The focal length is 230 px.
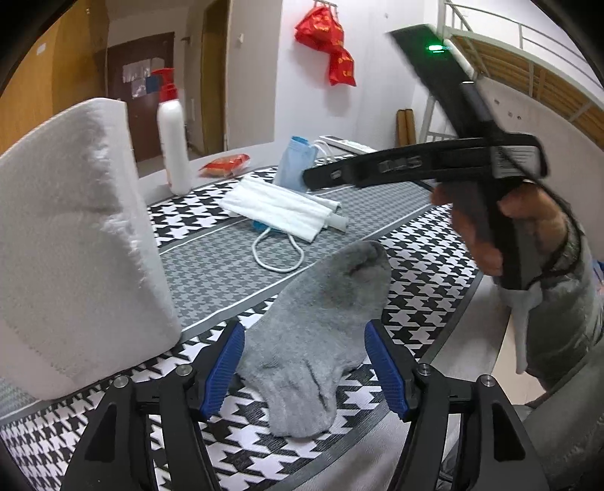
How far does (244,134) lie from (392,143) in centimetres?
143.2

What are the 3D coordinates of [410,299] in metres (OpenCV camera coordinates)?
(0.097, 0.033, 0.192)

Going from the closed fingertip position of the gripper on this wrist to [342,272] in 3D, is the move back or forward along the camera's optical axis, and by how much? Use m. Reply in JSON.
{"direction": "forward", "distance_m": 0.055}

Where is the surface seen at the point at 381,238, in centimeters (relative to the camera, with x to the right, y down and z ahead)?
(8.9, -2.9, 25.7)

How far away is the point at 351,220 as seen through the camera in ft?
0.907

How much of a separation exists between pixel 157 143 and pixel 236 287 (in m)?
3.819

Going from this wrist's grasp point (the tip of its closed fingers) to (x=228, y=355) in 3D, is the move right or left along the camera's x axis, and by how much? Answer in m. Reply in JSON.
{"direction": "left", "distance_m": 0.033}

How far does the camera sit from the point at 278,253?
0.225 m

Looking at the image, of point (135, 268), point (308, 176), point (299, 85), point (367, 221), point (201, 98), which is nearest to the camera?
point (135, 268)

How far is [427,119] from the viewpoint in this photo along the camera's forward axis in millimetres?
1041

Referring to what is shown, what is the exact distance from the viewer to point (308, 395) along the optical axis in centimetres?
11.9

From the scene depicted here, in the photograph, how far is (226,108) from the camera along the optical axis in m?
1.618

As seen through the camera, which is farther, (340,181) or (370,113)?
(370,113)

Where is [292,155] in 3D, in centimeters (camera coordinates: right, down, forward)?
(-1.3, -12.1, 24.3)

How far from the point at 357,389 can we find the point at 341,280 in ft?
0.275

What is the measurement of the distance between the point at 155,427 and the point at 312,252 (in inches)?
8.03

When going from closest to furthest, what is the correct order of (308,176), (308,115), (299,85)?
(308,176)
(299,85)
(308,115)

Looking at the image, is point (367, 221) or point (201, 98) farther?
point (201, 98)

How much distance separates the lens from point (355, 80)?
1.291 meters

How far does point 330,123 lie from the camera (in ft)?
4.723

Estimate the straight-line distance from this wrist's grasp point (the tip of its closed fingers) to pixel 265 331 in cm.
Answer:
3.5

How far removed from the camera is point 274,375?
128 mm

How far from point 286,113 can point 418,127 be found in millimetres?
1543

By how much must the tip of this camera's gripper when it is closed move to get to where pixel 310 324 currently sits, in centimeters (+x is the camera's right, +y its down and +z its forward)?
(0.5, 0.8, 2.8)

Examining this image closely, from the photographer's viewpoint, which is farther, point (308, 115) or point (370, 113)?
point (370, 113)

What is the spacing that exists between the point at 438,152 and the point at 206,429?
0.203 m

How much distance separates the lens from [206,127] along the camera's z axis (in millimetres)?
2208
